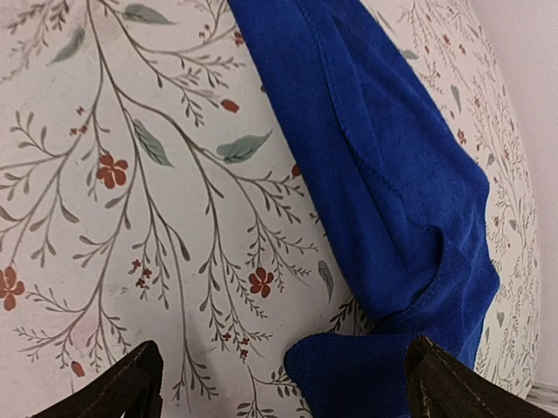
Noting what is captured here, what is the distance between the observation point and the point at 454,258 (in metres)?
0.166

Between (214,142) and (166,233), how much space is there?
0.049 m

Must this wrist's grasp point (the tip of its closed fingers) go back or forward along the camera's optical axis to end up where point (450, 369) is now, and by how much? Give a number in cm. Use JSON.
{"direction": "back", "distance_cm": 2.8}

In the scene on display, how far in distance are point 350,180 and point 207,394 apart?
5.42 inches

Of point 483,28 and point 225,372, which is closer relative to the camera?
point 225,372

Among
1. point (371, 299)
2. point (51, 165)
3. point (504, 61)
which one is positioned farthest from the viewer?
point (504, 61)

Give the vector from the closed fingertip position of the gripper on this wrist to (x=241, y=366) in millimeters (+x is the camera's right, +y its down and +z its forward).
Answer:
(-21, 27, 40)

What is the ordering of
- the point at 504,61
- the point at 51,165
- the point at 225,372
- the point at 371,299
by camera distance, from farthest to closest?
the point at 504,61, the point at 371,299, the point at 225,372, the point at 51,165

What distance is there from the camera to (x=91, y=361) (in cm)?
10.2

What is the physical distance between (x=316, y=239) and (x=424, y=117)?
13.0 centimetres

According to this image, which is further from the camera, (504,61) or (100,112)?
(504,61)

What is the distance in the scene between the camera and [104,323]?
10.8 centimetres

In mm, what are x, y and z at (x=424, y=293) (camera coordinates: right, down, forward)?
(85, 51, 157)

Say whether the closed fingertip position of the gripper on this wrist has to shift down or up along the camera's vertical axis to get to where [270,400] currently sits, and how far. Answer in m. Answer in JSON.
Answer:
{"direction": "down", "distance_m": 0.053}

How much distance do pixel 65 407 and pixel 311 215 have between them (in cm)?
13.9

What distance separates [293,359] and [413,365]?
0.241ft

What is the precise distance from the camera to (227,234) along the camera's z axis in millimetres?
138

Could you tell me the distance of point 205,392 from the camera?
12.4cm

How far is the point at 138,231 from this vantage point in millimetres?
120

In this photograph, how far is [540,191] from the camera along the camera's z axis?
0.360m

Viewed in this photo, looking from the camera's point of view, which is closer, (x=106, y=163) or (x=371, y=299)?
(x=106, y=163)

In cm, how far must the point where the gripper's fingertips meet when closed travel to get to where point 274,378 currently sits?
6.2

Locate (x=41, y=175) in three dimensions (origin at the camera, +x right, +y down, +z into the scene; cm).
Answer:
(-10.5, -1.4, 10.1)

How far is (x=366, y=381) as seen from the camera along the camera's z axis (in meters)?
0.136

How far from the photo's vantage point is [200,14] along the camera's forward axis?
141 mm

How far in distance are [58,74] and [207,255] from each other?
0.116 m

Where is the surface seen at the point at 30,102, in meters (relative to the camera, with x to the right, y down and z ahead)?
(-0.117, -0.049, 0.099)
